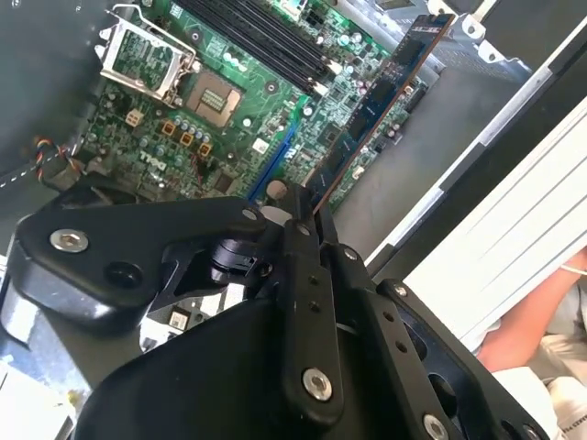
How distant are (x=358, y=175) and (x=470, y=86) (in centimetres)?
12.5

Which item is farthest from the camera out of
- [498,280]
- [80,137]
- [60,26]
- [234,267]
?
[498,280]

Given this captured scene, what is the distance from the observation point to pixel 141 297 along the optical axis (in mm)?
68

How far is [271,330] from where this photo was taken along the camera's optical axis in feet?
0.262

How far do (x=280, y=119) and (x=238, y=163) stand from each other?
0.059 meters

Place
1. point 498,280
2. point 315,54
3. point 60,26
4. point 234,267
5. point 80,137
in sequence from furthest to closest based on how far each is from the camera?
point 498,280 → point 80,137 → point 315,54 → point 60,26 → point 234,267

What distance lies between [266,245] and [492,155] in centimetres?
14.6

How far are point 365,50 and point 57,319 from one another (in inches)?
12.26

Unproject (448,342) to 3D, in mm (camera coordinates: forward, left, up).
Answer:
(97, -42, -33)

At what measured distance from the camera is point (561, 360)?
75.2cm

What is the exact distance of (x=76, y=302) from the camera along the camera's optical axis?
65mm

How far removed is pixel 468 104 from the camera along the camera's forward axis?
0.262 metres

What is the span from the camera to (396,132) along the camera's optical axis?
1.108ft

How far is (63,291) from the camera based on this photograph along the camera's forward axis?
0.064 m

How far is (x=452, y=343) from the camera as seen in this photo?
3.84 inches

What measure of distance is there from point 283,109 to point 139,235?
272 mm

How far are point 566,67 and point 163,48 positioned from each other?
0.284 metres

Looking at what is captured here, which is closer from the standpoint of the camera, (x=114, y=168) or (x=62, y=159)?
(x=62, y=159)

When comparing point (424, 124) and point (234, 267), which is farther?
point (424, 124)

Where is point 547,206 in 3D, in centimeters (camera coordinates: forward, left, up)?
(40.9, -29.0, 1.5)

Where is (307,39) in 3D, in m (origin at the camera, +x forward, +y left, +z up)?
(0.302, -0.012, 0.150)

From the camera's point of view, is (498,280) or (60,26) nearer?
(60,26)

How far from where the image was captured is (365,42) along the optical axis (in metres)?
0.307
